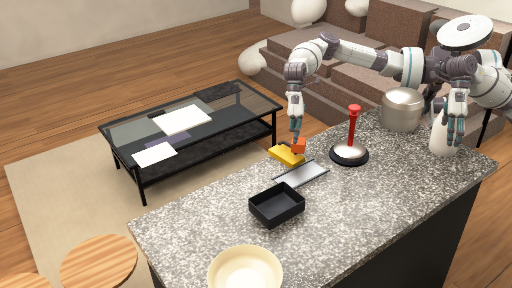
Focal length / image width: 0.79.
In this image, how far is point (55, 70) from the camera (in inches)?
196.68

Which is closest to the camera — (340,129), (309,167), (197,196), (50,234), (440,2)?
(197,196)

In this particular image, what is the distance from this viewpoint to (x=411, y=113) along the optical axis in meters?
1.94

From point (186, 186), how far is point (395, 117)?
67.49 inches

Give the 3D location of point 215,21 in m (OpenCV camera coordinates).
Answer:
(-0.627, -1.895, 6.310)

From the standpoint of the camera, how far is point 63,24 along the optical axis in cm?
524.6

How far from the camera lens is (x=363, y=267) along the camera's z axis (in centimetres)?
151.0

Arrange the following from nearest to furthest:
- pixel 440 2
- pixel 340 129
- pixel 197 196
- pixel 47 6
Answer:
pixel 197 196 < pixel 340 129 < pixel 440 2 < pixel 47 6

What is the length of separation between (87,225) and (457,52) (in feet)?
8.22

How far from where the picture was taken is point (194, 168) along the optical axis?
328.2 cm

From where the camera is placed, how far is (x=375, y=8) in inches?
156.04

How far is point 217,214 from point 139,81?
11.305 feet

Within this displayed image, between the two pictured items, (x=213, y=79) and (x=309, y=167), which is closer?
(x=309, y=167)

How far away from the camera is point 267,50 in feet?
14.15

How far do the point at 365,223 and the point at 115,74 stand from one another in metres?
4.08

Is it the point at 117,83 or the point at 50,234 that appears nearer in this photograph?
the point at 50,234

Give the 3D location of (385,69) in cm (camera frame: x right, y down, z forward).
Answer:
(68.2, -39.2, 214.8)

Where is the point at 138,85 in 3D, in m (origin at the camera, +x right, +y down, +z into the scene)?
(-1.321, -0.658, 4.585)

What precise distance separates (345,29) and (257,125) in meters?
1.69

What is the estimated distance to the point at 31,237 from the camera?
107.42 inches

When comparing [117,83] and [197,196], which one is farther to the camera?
[117,83]

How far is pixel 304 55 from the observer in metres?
1.77

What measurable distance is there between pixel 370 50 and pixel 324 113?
1.64 m
